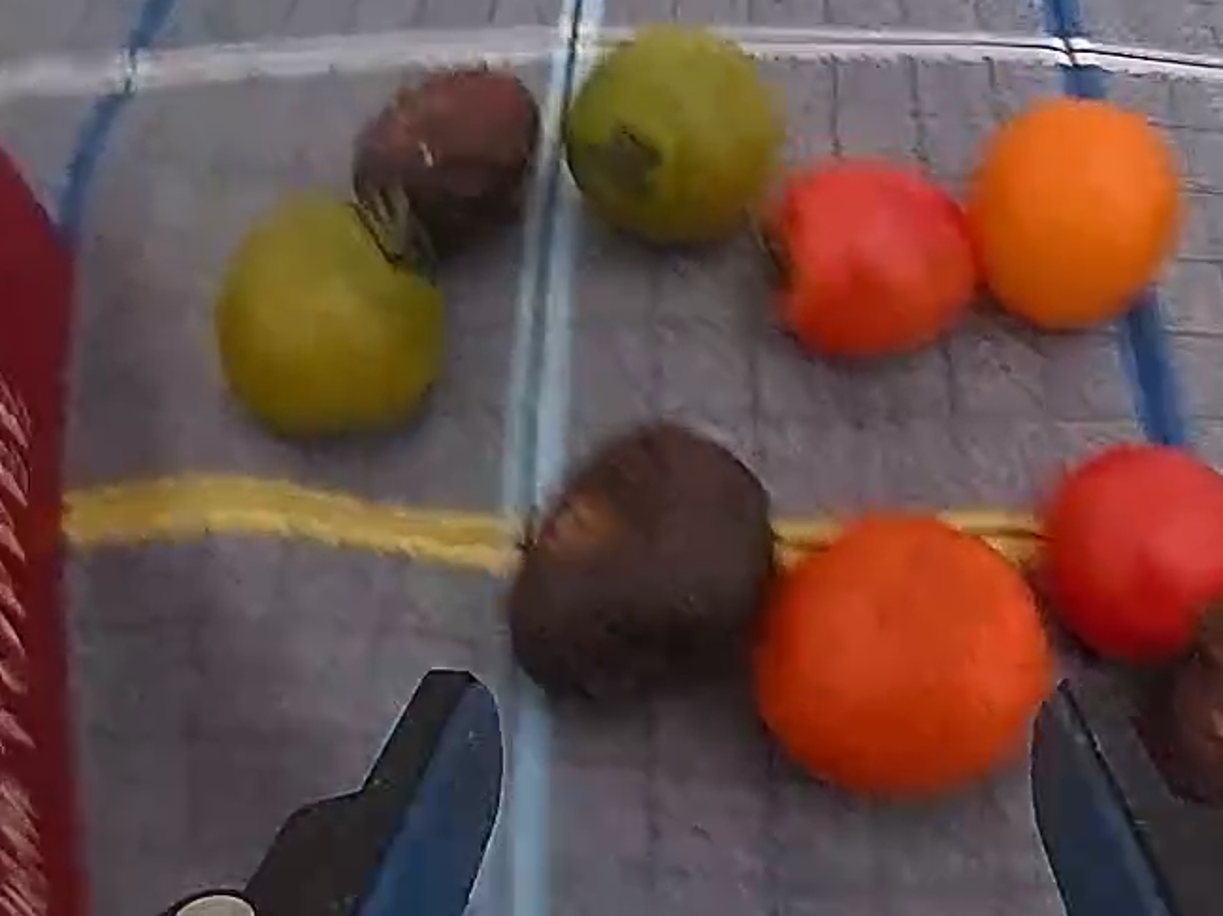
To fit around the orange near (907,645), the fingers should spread 1.5 in.
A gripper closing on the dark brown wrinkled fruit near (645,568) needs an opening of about 1.2 in.
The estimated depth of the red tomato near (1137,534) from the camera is 5.9 in.
